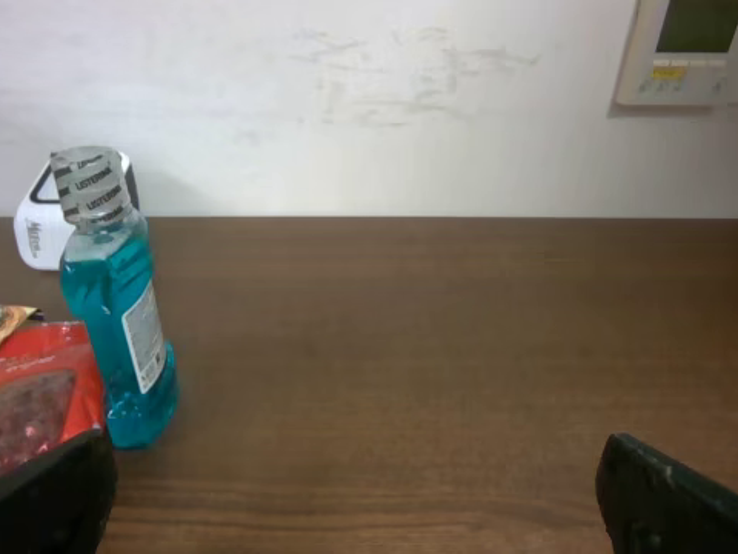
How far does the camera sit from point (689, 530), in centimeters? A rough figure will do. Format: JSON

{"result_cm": 7}

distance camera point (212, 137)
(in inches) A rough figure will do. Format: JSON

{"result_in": 23}

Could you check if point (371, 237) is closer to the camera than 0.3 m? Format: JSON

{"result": false}

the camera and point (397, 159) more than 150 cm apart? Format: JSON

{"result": false}

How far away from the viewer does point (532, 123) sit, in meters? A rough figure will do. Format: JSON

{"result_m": 0.59}

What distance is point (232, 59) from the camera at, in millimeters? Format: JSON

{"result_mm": 539}

